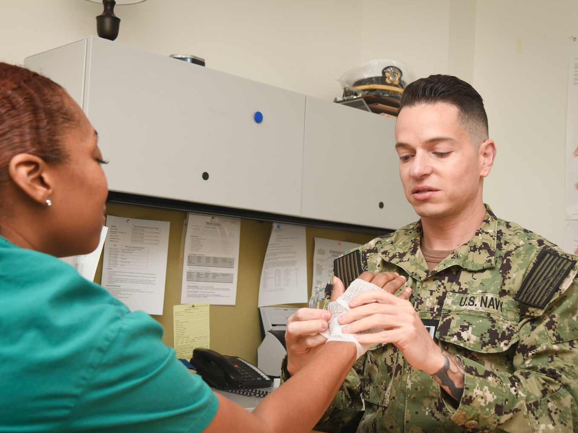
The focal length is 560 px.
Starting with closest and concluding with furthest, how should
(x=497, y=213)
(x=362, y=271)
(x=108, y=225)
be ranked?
1. (x=362, y=271)
2. (x=108, y=225)
3. (x=497, y=213)

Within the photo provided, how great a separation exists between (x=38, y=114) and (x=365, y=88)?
5.72 feet

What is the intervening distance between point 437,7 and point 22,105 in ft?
7.78

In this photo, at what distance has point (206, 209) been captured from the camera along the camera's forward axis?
5.85ft

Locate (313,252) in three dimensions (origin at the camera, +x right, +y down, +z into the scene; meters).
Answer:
(0.10, 0.15, 2.28)

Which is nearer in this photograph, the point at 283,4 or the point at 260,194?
the point at 260,194

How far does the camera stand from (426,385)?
3.97 ft

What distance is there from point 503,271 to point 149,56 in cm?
109

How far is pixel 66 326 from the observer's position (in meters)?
0.54

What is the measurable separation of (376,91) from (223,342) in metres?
1.13

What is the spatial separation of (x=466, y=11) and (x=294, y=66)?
0.82 meters

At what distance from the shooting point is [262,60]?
235cm

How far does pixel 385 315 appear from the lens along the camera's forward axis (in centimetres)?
98

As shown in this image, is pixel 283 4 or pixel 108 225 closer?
pixel 108 225

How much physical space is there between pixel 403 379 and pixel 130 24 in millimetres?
1462

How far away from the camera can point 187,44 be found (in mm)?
2100

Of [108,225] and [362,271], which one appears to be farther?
[108,225]

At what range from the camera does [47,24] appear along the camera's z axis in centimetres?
173

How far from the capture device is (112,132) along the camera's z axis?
149 centimetres

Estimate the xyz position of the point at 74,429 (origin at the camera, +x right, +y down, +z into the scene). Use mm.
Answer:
(-208, 207, 543)

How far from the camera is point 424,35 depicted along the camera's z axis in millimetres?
2639

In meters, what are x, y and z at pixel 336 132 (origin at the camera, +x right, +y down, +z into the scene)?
(0.17, -0.31, 2.04)

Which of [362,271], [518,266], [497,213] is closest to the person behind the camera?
[518,266]
